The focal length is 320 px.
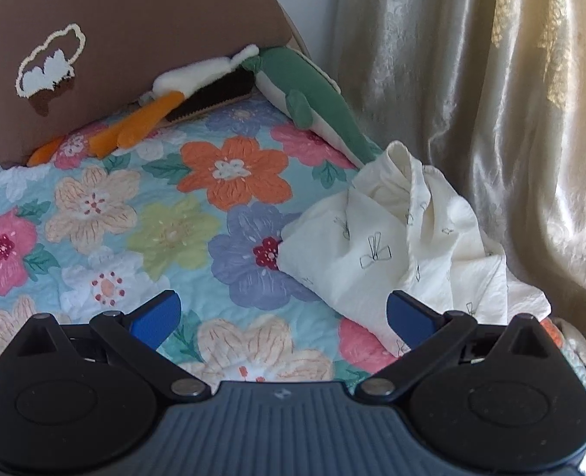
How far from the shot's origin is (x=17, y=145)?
0.409 metres

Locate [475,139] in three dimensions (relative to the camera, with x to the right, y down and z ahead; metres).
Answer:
(0.371, -0.193, 0.556)

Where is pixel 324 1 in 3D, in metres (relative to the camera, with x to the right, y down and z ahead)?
(0.106, -0.728, 0.801)

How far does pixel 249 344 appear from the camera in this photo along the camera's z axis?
0.317 m

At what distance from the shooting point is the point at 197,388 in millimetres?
61

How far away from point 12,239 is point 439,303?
1.903 feet

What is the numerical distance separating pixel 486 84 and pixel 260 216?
504mm

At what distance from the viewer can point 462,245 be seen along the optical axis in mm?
347

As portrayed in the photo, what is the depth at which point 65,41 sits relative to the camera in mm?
355

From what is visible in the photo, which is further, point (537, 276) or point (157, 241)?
point (537, 276)

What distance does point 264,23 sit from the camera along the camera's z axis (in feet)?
1.723

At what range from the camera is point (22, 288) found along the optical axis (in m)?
0.303

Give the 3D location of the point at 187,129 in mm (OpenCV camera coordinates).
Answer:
(-186, -193, 530)

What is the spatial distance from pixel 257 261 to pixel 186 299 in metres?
0.099

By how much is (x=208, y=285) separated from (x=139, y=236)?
0.415ft

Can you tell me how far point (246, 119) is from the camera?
22.24 inches

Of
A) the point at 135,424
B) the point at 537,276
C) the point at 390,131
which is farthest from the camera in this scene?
the point at 390,131

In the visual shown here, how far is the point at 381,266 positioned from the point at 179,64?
483 mm

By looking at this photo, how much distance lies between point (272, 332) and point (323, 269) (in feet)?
0.280

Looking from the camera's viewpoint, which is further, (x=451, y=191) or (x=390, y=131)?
(x=390, y=131)

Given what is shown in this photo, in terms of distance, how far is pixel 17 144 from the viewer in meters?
0.408

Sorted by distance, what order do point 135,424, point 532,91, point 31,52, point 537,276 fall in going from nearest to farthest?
point 135,424 < point 31,52 < point 532,91 < point 537,276

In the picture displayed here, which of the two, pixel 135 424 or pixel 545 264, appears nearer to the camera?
pixel 135 424
